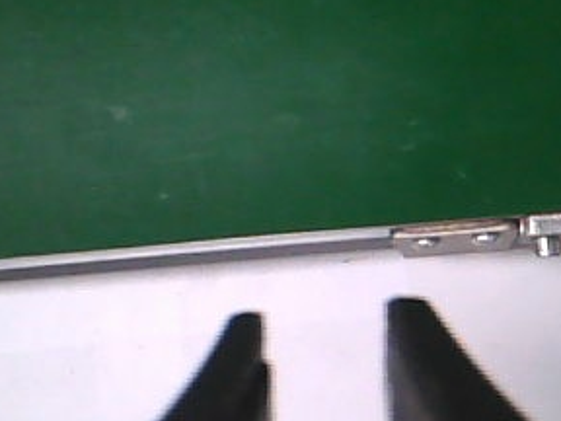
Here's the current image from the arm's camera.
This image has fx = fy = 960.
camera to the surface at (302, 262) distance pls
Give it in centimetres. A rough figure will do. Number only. 32
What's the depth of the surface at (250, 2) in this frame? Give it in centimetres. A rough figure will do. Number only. 26
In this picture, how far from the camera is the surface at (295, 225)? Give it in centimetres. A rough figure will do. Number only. 25
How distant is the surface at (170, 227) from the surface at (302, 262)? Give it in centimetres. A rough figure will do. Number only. 8
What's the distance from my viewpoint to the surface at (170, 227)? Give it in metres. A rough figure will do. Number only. 0.26
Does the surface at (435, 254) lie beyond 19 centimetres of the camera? Yes
